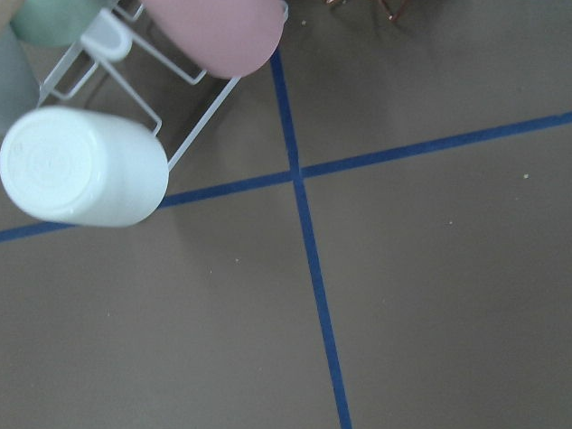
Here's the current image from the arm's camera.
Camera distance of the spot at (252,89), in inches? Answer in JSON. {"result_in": 15.6}
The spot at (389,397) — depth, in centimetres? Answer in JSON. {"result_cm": 39.0}
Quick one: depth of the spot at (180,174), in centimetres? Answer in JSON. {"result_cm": 39.8}
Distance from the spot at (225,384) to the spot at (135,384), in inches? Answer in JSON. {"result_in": 3.4}
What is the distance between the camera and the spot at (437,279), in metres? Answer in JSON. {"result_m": 0.390}
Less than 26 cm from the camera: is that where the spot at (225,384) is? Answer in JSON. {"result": false}
